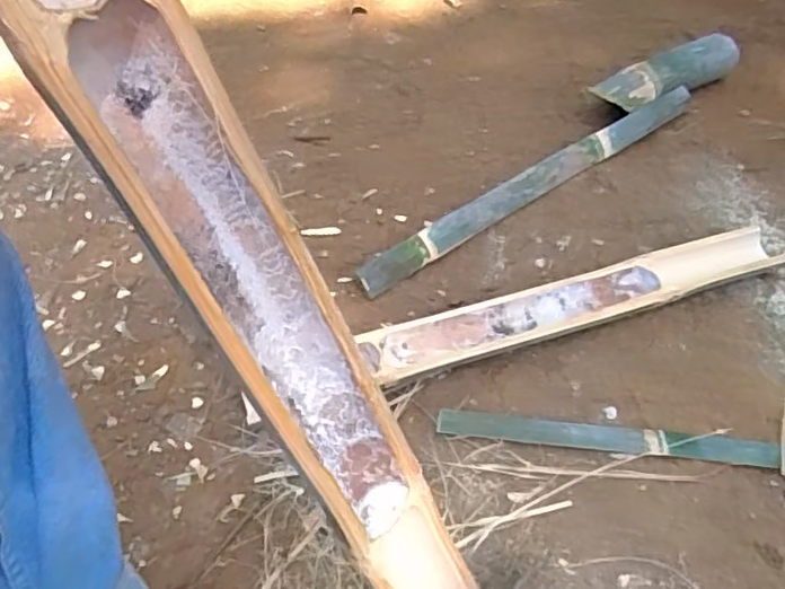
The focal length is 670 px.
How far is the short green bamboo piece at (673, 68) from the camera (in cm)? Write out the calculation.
Opposite edges: (598, 97), (738, 46)
Actual span ≈ 25.0 cm
Apparent span = √((738 − 598)² + (97 − 46)²) = 149 px
Depth = focal length × actual span ÷ apparent span = 670 × 25.0 ÷ 149 = 112.4 cm
